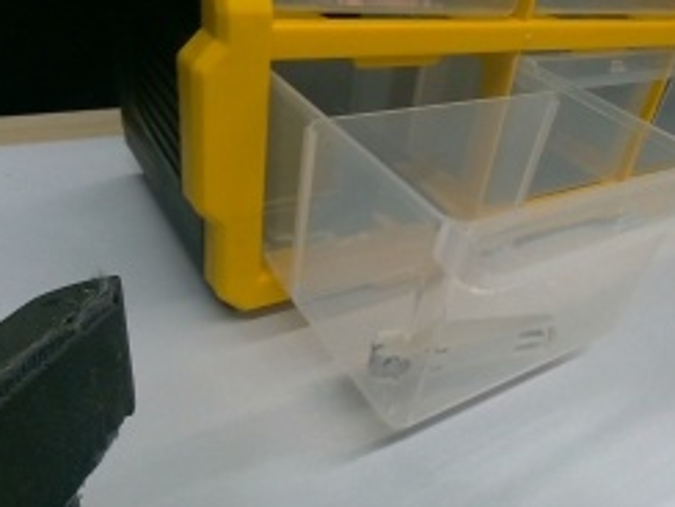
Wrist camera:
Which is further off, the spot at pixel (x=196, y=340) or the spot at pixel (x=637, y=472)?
spot at pixel (x=196, y=340)

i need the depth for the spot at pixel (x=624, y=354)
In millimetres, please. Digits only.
264

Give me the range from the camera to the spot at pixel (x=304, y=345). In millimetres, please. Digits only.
248

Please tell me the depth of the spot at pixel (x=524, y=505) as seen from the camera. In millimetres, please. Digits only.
196

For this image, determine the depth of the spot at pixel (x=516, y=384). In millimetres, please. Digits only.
242

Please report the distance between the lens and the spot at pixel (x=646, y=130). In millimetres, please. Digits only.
207

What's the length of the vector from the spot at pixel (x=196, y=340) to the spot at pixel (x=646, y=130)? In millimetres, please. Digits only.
188

